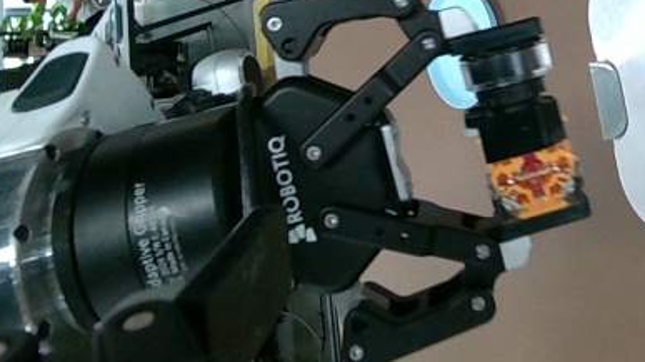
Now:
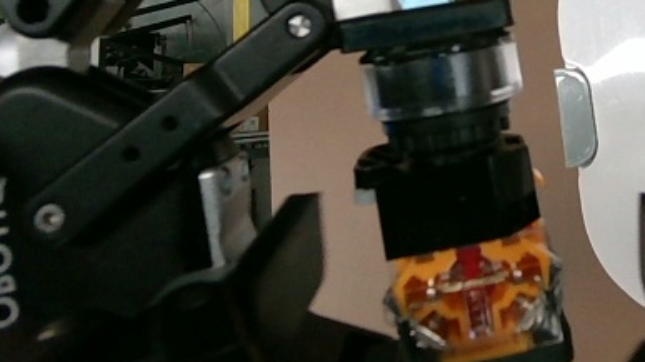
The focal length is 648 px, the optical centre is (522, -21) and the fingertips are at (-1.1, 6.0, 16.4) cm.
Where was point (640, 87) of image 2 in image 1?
out of view
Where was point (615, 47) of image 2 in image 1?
[638, 43]
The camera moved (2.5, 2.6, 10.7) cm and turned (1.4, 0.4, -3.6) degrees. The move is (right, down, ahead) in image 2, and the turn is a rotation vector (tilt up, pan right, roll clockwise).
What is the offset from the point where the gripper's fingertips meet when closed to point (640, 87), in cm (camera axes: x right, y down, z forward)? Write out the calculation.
In image 1: out of view, so can't triangulate
Depth ≈ 38.9 cm
Right of the camera = (x - centre x) × depth / focal length = (640 - 522) × 38.9 / 648 = 7.1 cm
Down from the camera = (y - centre y) × depth / focal length = (87 - (-21)) × 38.9 / 648 = 6.5 cm
From the fingertips = (right, down, depth) - fingertips = (7.1, 6.5, 38.9) - (-1.1, 6.0, 16.4) = (8.2, 0.5, 22.5) cm
Between the fingers? no
